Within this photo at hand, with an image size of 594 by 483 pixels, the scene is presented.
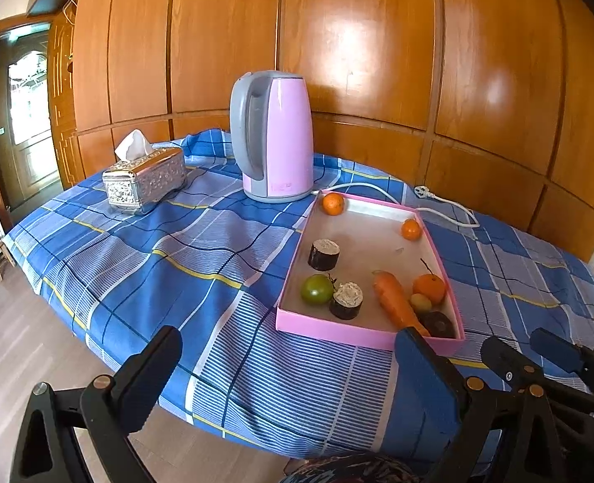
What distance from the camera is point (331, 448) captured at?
0.512 feet

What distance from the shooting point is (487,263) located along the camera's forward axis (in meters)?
0.37

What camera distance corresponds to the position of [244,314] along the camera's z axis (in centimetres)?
24.4

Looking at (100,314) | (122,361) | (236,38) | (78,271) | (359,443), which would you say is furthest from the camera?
(236,38)

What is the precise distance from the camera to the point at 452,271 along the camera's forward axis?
0.34 metres

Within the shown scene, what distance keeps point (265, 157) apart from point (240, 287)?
251mm

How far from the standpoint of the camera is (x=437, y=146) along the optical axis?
524 mm

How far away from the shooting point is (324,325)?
0.21m

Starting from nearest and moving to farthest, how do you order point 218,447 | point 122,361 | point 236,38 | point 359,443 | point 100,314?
point 359,443, point 122,361, point 100,314, point 236,38, point 218,447

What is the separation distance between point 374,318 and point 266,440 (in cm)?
16.3

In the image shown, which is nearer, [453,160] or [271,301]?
[271,301]

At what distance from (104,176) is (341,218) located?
489mm

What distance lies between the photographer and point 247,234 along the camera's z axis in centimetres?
38.0

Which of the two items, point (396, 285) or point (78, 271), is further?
point (78, 271)

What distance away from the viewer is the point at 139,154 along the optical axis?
0.44 m

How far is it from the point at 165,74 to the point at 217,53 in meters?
0.21

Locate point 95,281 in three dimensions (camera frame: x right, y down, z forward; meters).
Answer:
(-0.273, 0.052, 0.264)

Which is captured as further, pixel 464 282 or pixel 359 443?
pixel 464 282

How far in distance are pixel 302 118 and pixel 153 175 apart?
312 mm

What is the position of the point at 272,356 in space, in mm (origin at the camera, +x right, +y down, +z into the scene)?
(-21, 101, 209)

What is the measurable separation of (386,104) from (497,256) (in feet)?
1.36

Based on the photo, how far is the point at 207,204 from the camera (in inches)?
18.22

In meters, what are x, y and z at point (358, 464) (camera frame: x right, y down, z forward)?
(0.042, 0.144, 0.115)
